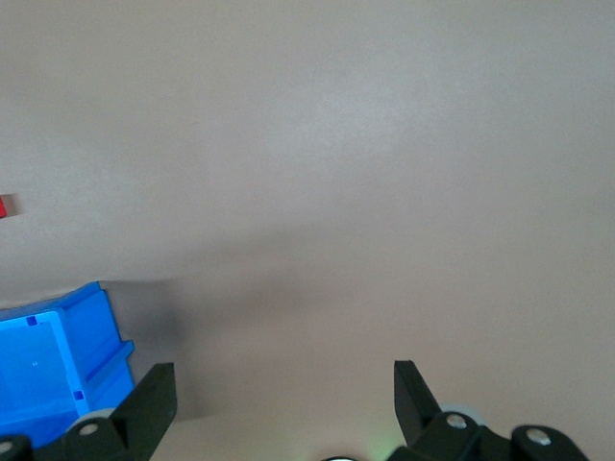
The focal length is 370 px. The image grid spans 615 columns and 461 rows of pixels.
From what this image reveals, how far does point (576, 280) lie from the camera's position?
64.2cm

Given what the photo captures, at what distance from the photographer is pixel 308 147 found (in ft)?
1.971

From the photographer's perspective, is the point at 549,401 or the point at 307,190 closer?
the point at 307,190

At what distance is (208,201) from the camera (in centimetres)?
61.3

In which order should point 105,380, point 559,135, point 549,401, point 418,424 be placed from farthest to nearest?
point 549,401, point 559,135, point 105,380, point 418,424

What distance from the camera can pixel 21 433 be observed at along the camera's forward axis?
2.096ft

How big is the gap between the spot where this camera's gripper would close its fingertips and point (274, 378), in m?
0.544

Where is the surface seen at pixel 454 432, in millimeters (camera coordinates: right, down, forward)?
(39, 54, 99)

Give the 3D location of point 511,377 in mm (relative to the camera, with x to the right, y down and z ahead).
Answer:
(368, 266, 671)

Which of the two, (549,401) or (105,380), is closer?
(105,380)

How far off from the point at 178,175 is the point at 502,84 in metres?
0.540

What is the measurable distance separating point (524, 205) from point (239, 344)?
0.542 meters

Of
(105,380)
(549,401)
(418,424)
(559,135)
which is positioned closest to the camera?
(418,424)

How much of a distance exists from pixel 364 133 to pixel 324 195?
0.119 meters

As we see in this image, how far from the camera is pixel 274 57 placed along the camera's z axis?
0.577 meters

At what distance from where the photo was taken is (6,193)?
0.606m

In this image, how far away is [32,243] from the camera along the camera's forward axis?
62.0 cm

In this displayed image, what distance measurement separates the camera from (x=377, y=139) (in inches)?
23.62

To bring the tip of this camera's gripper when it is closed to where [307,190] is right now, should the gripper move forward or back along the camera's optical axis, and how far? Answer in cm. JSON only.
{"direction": "forward", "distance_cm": 44.8}

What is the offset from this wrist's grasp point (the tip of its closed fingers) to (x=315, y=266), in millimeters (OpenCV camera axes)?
(21, -1, 469)

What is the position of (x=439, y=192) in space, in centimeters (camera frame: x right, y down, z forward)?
(21.5, -6.5, 61.5)

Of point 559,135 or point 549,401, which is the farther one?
point 549,401

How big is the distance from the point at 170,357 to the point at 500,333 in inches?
23.12

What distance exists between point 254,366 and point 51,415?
1.220 ft

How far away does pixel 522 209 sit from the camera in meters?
0.620

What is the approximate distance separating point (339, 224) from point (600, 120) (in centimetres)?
45.4

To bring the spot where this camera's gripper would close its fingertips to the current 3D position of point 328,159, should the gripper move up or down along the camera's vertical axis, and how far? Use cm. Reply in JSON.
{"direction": "up", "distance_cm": 17.7}
